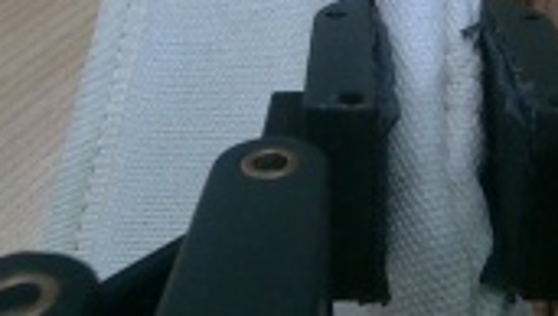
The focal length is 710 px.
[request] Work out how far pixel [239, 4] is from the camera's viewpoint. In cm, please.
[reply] approximately 17.6 centimeters
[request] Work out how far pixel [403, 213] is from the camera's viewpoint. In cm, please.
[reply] approximately 9.7 centimeters
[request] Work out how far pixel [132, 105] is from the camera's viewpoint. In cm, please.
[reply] approximately 17.4 centimeters
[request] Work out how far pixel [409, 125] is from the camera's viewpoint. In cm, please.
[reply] approximately 9.9 centimeters
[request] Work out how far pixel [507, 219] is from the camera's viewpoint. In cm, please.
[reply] approximately 8.8 centimeters
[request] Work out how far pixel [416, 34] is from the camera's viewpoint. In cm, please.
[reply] approximately 10.4 centimeters
